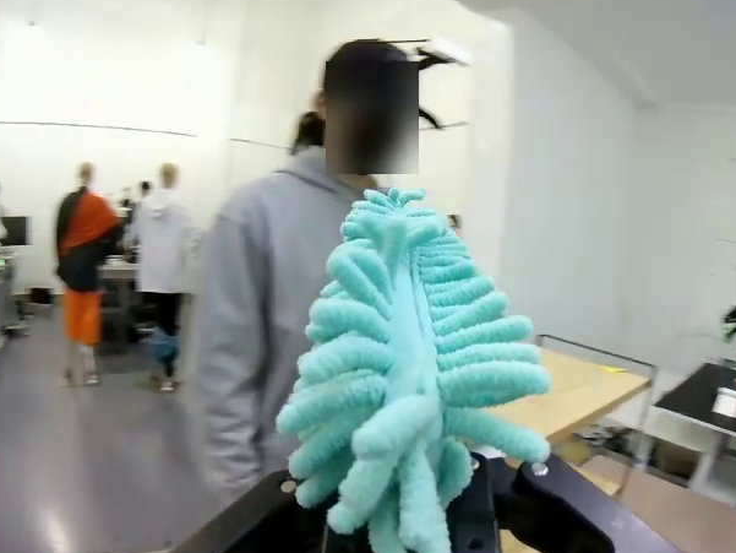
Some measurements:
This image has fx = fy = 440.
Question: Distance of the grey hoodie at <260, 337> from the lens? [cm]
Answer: 70.9 cm

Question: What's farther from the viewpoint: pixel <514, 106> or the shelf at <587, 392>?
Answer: Pixel <514, 106>

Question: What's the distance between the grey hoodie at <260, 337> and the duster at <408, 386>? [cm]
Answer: 65.6 cm

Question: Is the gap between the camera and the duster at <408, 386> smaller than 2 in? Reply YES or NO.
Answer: NO

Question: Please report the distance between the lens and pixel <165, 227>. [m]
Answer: 2.707 m

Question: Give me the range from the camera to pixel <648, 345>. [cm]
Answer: 284.4 cm

